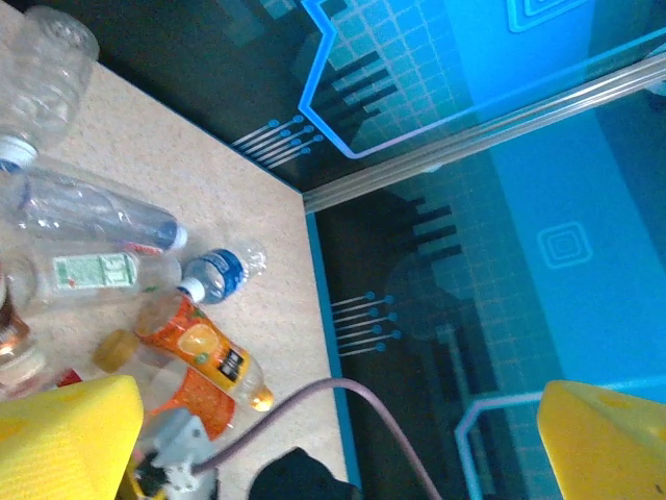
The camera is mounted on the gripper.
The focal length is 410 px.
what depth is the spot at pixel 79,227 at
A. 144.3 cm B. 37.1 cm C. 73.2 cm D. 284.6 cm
B
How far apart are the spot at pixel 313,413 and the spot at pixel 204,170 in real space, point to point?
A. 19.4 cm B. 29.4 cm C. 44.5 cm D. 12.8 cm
C
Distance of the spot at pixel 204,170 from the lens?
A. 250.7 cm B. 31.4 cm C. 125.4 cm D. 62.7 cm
D
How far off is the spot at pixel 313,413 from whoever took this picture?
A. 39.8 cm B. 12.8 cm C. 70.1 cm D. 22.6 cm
C
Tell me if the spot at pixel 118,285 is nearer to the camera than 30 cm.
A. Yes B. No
B
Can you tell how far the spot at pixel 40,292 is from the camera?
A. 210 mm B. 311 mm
B
